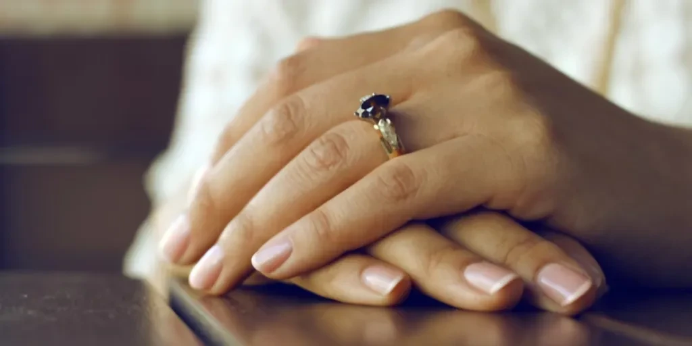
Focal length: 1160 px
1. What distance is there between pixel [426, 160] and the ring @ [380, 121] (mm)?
19mm.
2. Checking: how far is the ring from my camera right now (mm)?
324mm.
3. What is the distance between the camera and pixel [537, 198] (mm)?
314mm.
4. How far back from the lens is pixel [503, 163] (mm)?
315mm.
